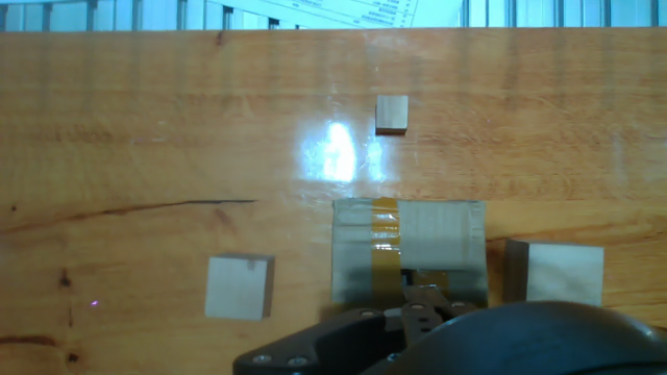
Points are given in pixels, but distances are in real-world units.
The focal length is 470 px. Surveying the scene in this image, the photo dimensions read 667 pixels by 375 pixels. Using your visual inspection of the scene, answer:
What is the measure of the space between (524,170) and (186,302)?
13.61 inches

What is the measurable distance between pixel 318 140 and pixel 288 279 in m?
0.14

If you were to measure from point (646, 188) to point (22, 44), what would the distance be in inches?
24.37

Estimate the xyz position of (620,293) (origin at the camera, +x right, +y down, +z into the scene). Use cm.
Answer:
(26.2, 9.7, 44.2)

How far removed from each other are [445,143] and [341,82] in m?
0.12

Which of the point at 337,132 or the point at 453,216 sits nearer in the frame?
the point at 453,216

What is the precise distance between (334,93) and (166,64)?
0.545 feet

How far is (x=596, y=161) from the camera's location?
0.45 meters

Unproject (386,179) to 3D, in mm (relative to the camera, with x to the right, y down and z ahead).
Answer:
(44, -9, 451)

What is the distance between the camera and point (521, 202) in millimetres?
447

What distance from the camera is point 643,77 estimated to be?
449mm

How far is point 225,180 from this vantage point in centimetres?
45.4

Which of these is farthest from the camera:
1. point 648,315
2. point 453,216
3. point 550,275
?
point 648,315

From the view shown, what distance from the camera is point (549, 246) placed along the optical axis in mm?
387

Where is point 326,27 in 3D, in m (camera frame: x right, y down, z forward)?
(-0.013, -0.158, 0.459)

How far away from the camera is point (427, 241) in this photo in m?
0.34

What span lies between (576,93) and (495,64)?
0.08 m

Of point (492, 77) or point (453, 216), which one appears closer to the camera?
point (453, 216)

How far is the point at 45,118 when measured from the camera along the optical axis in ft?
1.51

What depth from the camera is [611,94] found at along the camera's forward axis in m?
0.45

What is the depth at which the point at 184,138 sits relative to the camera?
1.500 feet

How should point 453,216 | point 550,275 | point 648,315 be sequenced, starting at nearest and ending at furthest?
point 453,216
point 550,275
point 648,315

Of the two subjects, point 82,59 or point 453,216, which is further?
point 82,59
